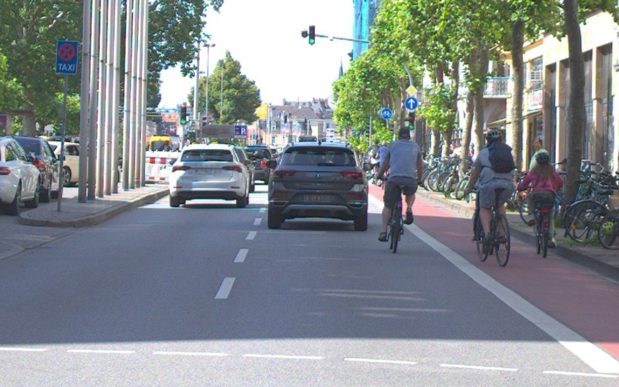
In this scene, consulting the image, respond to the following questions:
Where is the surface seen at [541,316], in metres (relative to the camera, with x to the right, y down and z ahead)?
(2.11, 1.11, 18.42)

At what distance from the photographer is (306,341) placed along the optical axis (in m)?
15.5

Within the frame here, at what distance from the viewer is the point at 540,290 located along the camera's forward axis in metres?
21.8

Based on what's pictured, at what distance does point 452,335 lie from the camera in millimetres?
16261

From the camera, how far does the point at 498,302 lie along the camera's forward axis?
65.6ft

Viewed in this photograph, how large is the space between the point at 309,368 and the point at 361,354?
994mm

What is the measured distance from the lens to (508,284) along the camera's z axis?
2270cm

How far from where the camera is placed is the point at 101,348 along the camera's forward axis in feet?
49.1

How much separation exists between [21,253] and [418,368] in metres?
14.1

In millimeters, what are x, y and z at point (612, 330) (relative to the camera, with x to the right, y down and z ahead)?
(2571, 1155, 17260)

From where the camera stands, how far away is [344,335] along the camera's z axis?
16.0m

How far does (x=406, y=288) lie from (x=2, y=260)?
21.0 feet

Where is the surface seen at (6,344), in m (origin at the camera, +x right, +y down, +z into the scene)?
(-2.30, 1.14, 15.39)

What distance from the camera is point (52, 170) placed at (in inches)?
1610

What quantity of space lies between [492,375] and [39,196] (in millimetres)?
26561

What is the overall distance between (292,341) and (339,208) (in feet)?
63.8

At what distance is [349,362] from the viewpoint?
46.4 ft
